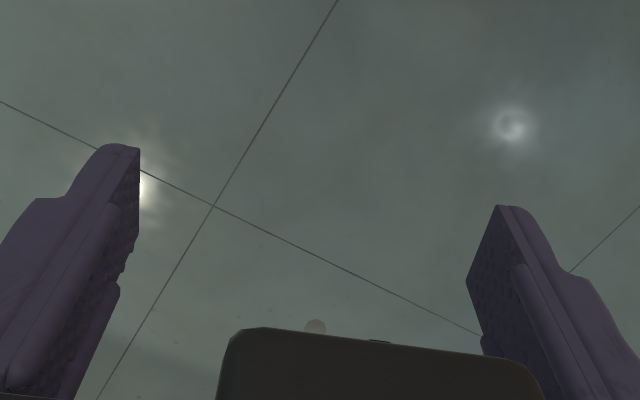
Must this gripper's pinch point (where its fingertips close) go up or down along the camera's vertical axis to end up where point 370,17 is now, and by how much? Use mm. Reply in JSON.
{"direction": "up", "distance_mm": 368}

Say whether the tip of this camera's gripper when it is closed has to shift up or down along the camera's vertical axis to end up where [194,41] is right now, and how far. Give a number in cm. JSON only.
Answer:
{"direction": "up", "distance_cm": 32.7}

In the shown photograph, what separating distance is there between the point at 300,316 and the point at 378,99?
0.65 m

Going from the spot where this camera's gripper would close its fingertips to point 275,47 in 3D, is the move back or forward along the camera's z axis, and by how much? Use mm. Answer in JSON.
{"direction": "forward", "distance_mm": 1007}

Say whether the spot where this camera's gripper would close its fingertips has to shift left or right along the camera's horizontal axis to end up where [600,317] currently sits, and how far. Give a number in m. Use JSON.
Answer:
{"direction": "right", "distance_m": 0.060}

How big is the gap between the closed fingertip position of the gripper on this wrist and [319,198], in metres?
1.19

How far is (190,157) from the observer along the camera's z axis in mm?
1295

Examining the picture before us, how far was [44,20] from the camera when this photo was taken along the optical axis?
44.71 inches

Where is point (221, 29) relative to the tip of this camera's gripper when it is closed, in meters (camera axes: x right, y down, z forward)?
(-0.196, -0.348, 0.988)

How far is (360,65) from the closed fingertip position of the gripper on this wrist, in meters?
1.07

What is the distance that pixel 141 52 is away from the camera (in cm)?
117.0

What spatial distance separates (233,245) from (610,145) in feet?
2.99

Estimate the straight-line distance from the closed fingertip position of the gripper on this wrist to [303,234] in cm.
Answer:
125.0

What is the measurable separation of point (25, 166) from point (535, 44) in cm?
114.8

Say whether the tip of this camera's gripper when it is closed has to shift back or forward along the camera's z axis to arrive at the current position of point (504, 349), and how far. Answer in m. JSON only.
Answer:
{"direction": "back", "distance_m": 0.021}

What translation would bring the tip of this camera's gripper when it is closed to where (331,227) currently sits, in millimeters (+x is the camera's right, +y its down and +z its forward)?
(30, 62, 1237)

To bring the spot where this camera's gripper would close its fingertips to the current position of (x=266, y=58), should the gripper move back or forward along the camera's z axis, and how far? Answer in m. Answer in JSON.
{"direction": "forward", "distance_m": 1.019}

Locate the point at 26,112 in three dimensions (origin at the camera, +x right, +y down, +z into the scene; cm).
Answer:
(-63.6, -19.0, 123.7)

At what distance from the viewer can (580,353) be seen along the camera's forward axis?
0.357 feet

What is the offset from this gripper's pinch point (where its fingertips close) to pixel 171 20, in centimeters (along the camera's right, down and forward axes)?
(-29.4, -36.3, 97.8)
